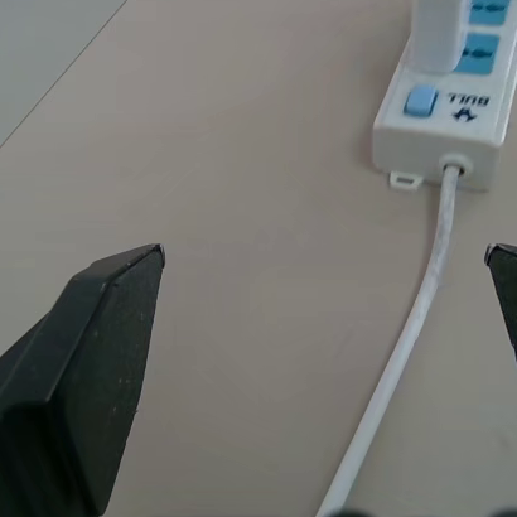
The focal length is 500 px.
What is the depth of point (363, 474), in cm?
17.4
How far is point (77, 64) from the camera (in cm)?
36.8
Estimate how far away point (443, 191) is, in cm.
22.9
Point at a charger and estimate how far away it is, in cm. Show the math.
Pixel: (441, 9)
Edges: (412, 1), (468, 11)
Apparent size = √((468 − 412)² + (11 − 1)²) = 57 px
True size ≈ 2.6 cm
Depth = focal length × true size ÷ apparent size = 500 × 2.6 ÷ 57 = 22.8 cm
